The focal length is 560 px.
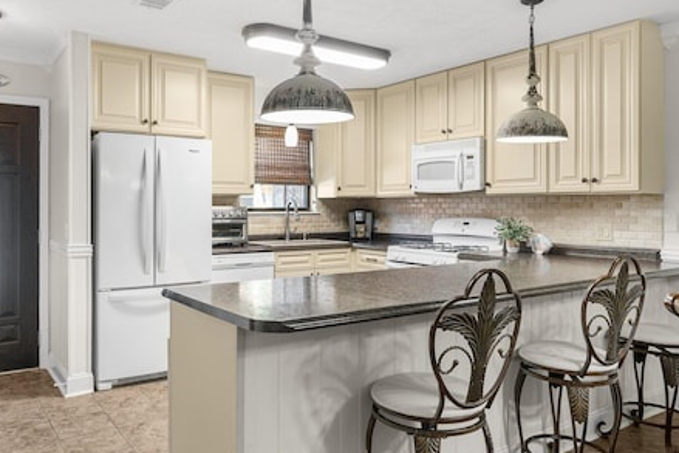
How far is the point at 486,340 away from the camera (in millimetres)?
1764

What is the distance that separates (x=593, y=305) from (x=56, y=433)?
9.68 feet

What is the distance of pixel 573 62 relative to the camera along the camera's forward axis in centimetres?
376

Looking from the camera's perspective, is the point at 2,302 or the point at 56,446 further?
the point at 2,302

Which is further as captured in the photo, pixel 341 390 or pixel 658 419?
pixel 658 419

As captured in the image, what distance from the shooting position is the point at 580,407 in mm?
2339

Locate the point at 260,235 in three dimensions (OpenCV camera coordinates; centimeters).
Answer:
(-77, 9, 540)

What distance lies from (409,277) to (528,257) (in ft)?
5.31

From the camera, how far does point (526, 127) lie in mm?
2910

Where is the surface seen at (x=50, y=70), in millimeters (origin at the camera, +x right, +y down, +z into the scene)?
(-2234, -1206, 4185)

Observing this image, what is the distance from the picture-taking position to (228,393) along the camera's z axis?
1.84 metres

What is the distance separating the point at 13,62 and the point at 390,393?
383 cm

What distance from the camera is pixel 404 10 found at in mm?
3265

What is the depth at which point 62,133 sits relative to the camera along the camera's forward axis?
385cm

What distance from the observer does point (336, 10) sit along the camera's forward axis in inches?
128

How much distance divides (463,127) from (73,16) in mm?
2918

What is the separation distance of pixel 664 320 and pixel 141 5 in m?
3.65

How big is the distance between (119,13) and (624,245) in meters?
3.55

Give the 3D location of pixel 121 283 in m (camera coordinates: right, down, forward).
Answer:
(-1.51, 0.39, 3.81)

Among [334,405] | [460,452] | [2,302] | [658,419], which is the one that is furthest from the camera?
[2,302]

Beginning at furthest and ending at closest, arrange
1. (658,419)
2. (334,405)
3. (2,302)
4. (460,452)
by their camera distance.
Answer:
(2,302) → (658,419) → (460,452) → (334,405)

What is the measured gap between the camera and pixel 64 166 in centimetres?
376

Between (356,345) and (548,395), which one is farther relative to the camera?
(548,395)
